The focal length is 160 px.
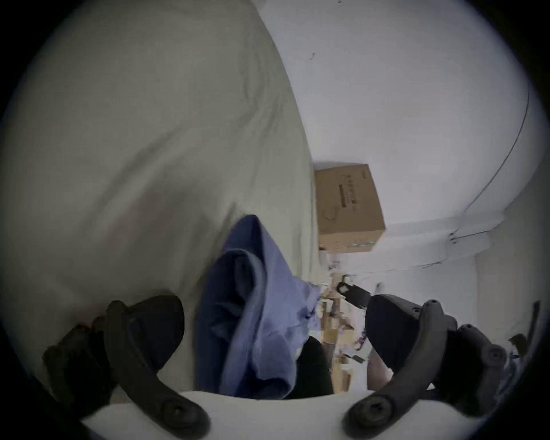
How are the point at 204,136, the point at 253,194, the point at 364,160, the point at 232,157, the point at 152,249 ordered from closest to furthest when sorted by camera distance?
the point at 152,249
the point at 204,136
the point at 232,157
the point at 253,194
the point at 364,160

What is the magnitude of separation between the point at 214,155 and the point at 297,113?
778 millimetres

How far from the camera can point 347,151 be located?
1.109m

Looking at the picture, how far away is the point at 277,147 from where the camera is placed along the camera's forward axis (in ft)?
1.014

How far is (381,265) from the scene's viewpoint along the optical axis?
2.798m

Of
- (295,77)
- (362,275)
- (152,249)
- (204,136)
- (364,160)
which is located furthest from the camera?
(362,275)

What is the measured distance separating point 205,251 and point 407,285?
3947 millimetres

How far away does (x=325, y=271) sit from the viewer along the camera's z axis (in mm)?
1247

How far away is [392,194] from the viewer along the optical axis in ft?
4.913

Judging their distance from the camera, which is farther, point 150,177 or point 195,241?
point 195,241

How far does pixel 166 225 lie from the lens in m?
0.080

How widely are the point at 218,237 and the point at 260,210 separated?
94 millimetres

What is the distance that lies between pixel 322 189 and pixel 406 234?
2059 millimetres

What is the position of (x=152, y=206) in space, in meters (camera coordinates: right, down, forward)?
(-0.066, -0.008, 0.072)

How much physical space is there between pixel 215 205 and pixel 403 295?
390.9cm

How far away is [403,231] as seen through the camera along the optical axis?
2123mm

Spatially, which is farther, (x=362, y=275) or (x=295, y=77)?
(x=362, y=275)

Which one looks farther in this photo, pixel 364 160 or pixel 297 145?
pixel 364 160

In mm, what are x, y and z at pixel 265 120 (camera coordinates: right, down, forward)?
(-17, -180, 255)

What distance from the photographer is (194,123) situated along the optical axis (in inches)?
3.98

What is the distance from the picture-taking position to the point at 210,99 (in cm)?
11.6

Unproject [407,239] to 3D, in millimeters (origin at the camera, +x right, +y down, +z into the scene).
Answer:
(2385, 337, 2294)
